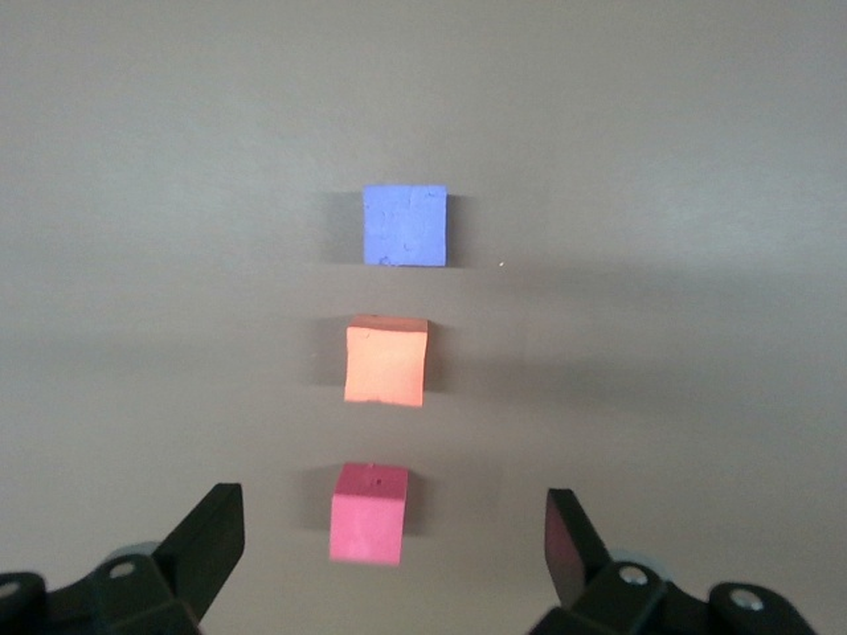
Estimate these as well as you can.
the orange block at (387, 347) distance from fingertips (cm): 23.9
